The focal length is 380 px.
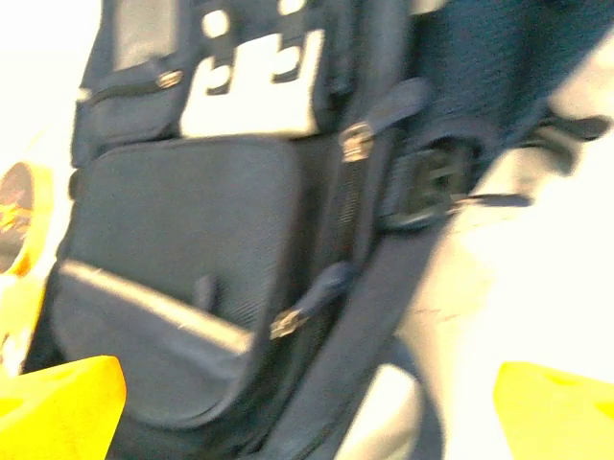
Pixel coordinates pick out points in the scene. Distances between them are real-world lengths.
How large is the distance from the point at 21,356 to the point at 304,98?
468mm

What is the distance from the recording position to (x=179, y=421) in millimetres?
179

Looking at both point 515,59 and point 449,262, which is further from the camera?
point 449,262

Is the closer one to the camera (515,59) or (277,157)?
(515,59)

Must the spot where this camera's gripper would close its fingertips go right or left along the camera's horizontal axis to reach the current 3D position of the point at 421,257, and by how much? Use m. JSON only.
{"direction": "right", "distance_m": 0.043}

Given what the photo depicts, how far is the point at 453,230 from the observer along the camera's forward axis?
0.633 feet

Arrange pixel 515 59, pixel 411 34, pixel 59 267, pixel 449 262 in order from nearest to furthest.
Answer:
pixel 515 59
pixel 411 34
pixel 449 262
pixel 59 267

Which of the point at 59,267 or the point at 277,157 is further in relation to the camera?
the point at 59,267

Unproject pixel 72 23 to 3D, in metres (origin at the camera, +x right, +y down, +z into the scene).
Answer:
(-0.250, -0.224, 0.399)

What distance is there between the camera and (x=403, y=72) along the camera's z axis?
16.1 cm

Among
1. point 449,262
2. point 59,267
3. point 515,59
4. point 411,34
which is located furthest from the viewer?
point 59,267

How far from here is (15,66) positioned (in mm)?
428

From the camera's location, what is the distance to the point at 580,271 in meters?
0.16

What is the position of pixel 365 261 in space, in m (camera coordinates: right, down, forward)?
(0.025, 0.012, 0.160)

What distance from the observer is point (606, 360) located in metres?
0.15

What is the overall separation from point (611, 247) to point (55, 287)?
0.37 m

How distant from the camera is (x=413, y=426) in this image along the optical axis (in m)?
0.19

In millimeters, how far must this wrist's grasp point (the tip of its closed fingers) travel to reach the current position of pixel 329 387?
59

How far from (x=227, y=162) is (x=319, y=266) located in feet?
0.27

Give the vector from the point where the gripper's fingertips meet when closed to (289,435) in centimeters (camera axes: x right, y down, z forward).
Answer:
(-0.7, 4.3, 5.3)

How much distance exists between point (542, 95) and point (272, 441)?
0.564ft

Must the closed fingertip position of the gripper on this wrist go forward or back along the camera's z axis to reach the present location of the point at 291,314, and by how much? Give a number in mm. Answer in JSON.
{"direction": "forward", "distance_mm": 74}

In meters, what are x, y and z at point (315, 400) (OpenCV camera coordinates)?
(0.003, 0.065, 0.147)

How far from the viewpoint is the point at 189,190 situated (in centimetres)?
22.6

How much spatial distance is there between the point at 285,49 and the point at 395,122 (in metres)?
0.09

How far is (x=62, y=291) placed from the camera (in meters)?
0.30
